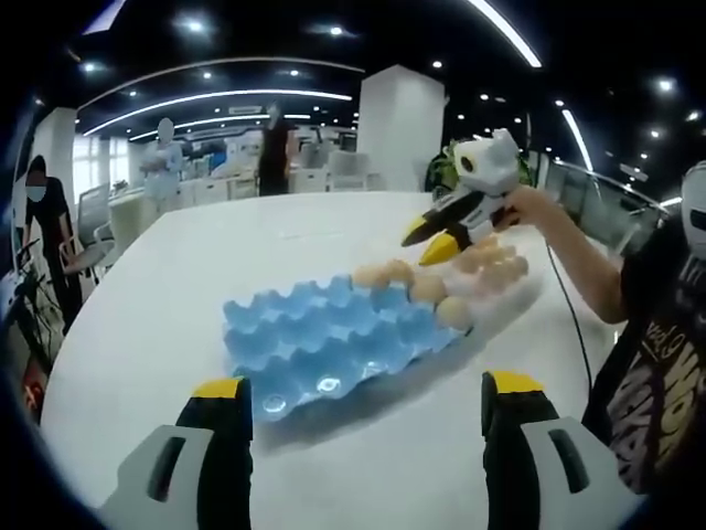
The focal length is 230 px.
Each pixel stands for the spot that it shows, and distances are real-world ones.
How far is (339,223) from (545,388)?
57.3 cm

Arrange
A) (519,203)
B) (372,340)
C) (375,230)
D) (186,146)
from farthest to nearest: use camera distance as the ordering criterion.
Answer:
1. (186,146)
2. (375,230)
3. (519,203)
4. (372,340)

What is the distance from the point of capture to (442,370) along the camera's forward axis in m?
0.20

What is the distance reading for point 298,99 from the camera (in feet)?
11.82

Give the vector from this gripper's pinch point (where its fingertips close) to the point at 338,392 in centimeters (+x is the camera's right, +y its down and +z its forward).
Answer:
(-1.4, 3.6, 2.3)

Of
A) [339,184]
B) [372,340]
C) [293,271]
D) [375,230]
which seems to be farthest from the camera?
[339,184]

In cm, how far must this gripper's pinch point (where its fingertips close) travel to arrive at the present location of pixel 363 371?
3.9

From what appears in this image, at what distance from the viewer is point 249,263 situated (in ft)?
1.22

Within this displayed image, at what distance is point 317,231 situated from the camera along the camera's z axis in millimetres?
544

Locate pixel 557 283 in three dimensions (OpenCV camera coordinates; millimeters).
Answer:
(429, 31, 380)

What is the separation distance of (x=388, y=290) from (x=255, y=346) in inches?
5.94

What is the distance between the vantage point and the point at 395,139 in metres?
2.98

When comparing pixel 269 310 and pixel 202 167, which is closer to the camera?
pixel 269 310

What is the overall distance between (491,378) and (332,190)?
9.725ft

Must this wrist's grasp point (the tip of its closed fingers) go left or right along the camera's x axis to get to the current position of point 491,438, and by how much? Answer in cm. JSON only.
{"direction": "right", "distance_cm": 4.6}

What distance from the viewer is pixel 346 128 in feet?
13.24

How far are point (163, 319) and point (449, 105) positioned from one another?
454.7cm

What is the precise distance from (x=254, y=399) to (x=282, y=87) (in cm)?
493.2

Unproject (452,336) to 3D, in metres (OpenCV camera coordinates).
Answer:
(0.082, 0.061, 0.195)

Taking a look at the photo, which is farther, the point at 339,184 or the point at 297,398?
the point at 339,184

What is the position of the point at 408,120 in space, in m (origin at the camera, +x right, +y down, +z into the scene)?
(0.689, -2.165, 2.894)

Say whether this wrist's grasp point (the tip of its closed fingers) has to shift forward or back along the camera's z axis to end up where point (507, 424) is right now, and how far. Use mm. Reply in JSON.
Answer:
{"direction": "back", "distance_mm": 70}

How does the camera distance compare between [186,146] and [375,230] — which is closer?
[375,230]

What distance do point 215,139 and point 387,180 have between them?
364.0cm

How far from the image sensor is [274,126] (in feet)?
6.36

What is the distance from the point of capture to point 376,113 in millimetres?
3115

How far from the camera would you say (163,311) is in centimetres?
22.6
